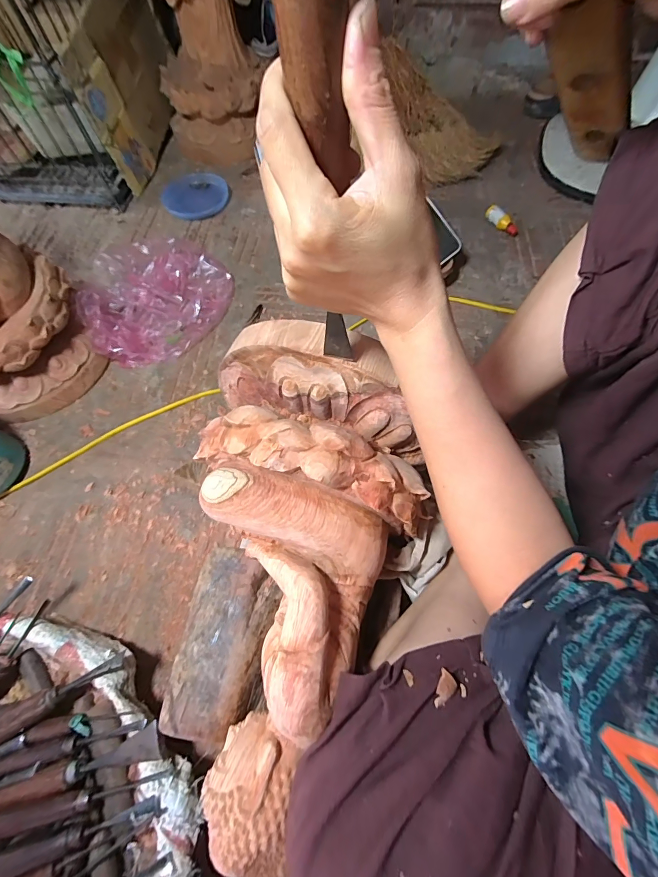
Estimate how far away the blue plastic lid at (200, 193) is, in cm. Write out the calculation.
Edges: (160, 196), (230, 196)
Real size ≈ 15.1 cm
Size in pixels = 230 - 160 = 70 px
Focal length ≈ 360 px
Distance = focal length · real size / size in pixels = 360 · 15.1 / 70 = 77.7 cm
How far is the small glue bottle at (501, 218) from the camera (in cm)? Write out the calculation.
Edges: (487, 208), (517, 235)
Real size ≈ 7.8 cm
Size in pixels = √((517 - 487)² + (235 - 208)²) = 40 px
Distance = focal length · real size / size in pixels = 360 · 7.8 / 40 = 70.2 cm
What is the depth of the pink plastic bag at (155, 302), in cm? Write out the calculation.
Edges: (75, 296), (233, 296)
Real size ≈ 26.9 cm
Size in pixels = 233 - 75 = 158 px
Distance = focal length · real size / size in pixels = 360 · 26.9 / 158 = 61.3 cm
